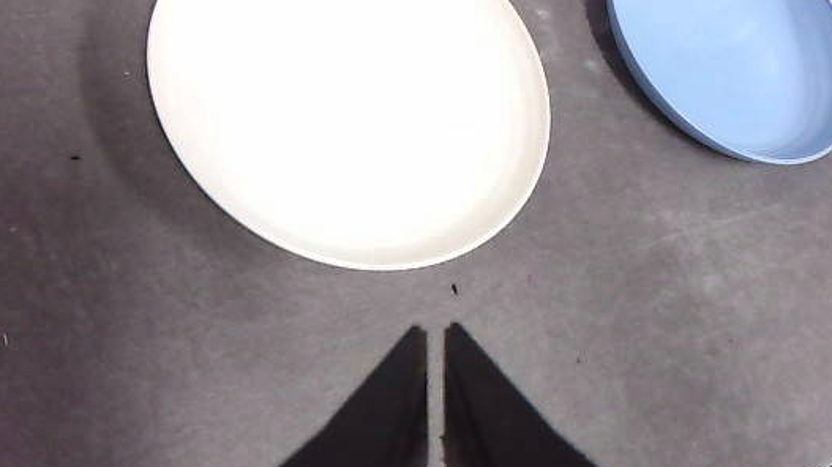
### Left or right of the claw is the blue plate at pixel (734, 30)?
right

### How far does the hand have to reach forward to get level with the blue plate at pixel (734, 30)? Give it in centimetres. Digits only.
39.7

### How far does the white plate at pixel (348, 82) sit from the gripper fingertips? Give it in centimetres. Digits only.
26.4

